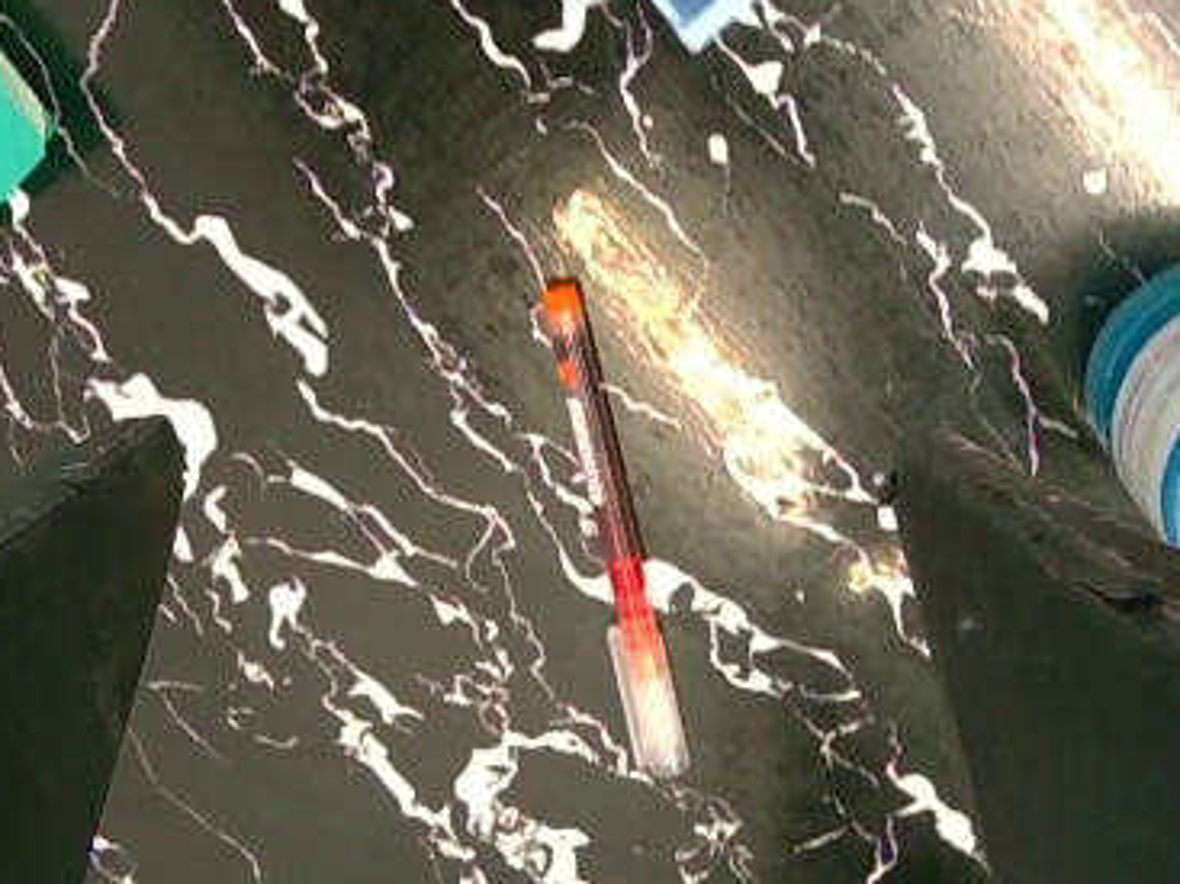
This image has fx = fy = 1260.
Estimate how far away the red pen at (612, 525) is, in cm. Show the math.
Physical span ≈ 14.5 cm
Opposite edges: (561, 276), (665, 776)
Apparent span = sqrt((665 - 561)^2 + (776 - 276)^2) = 511 px
Distance from the camera = focal length * physical span / apparent span = 1260 * 14.5 / 511 = 35.8 cm
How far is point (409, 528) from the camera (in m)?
0.35
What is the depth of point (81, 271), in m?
0.35
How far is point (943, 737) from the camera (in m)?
0.34
